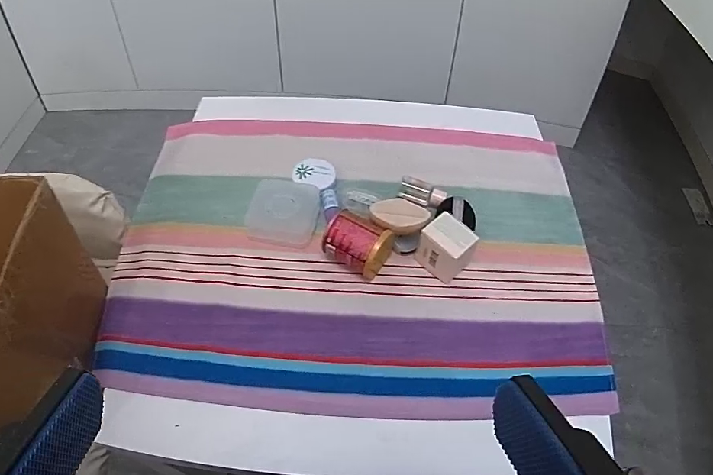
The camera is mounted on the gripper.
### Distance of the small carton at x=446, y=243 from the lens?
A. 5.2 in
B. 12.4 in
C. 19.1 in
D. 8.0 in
C

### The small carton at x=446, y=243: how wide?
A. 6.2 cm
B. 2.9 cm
A

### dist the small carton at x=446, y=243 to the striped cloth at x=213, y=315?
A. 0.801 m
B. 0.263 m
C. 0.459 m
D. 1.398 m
B

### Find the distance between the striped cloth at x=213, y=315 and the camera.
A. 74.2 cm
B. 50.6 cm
B

